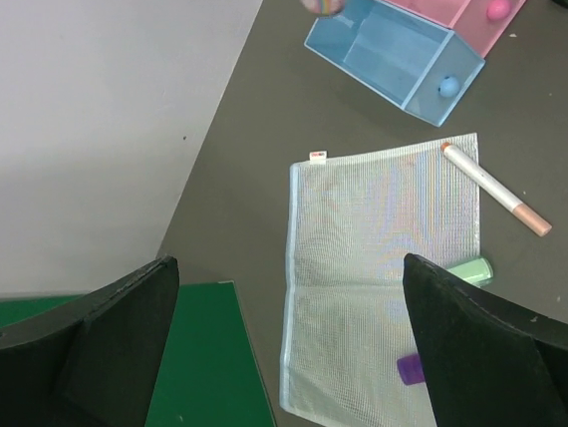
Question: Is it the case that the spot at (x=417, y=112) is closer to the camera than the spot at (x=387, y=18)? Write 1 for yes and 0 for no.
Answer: 1

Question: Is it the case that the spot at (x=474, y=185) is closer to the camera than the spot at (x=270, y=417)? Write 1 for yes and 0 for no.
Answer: 1

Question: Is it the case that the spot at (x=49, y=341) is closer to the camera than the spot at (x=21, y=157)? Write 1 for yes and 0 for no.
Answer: 1

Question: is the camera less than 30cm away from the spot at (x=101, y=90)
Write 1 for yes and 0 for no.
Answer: 0

